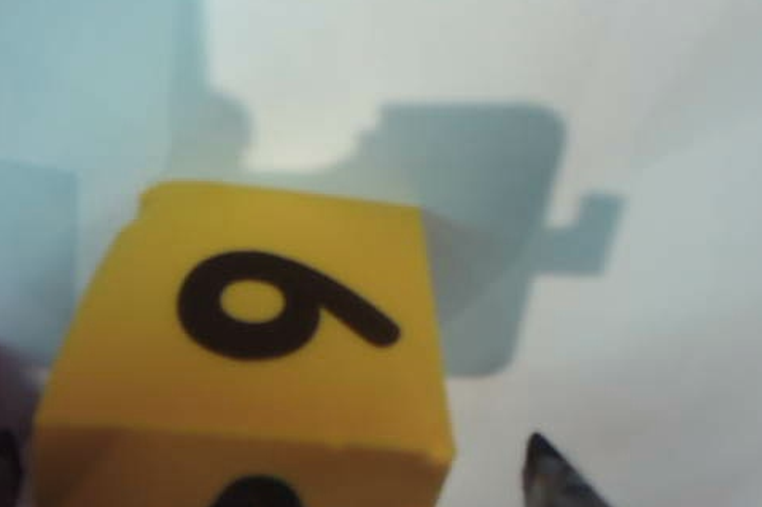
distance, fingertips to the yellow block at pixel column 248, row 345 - 0.016 meters
